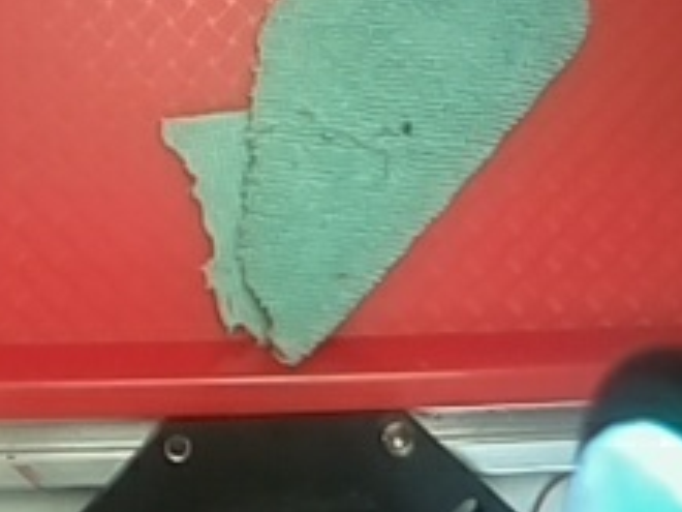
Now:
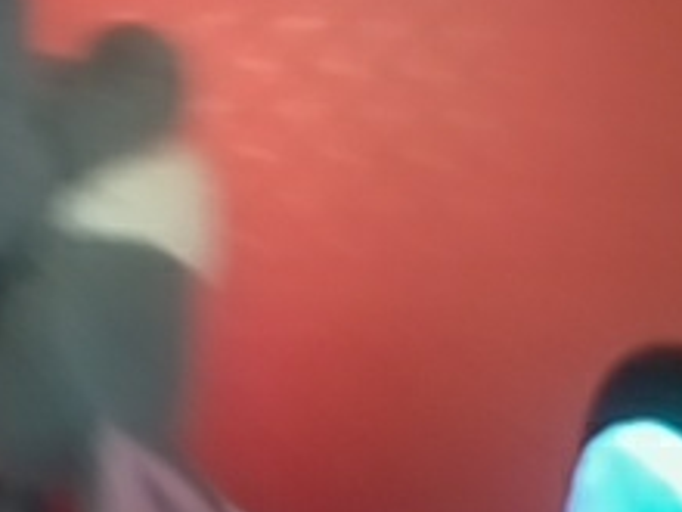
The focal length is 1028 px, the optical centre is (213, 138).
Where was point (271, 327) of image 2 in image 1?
out of view
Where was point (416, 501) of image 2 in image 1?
out of view
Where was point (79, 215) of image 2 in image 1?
out of view
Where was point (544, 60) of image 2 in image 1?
out of view
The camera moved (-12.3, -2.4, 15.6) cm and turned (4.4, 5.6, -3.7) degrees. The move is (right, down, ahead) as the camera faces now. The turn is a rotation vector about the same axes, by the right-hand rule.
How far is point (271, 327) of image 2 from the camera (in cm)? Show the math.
Match in image 1: out of view, so can't triangulate
Estimated depth ≈ 13.6 cm
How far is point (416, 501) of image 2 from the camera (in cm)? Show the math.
Match in image 1: out of view, so can't triangulate
Estimated depth ≈ 13.5 cm
